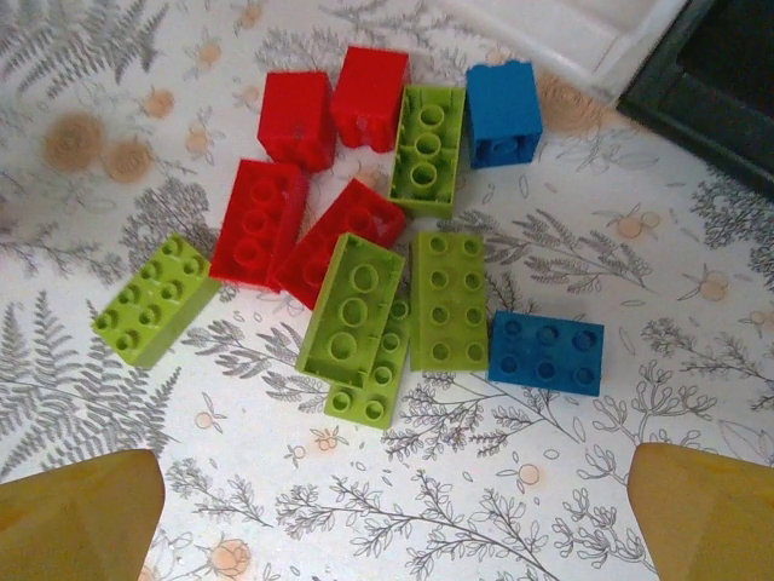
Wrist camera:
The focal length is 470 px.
> How should the gripper move laterally to line up with the blue brick @ [538, 351]: to the right or to the left?
right
> When the blue brick @ [538, 351] is moved to the red lego @ [375, 75], does it go right or left in the photo?
left
> From the camera's view, compared with the lime green lego @ [171, 289], is the blue brick @ [538, 351] right or left?
right
> Which way does the lime green lego @ [171, 289] have to go in the picture to reach the red lego @ [375, 75]? Up or down?
up
> Would the gripper's fingertips stop short of the lime green lego @ [171, 289] on a forward move of 0.2 m?
nope
> Would a 0.33 m advance along the gripper axis leave the fingertips short of the level of the red lego @ [375, 75]?
nope
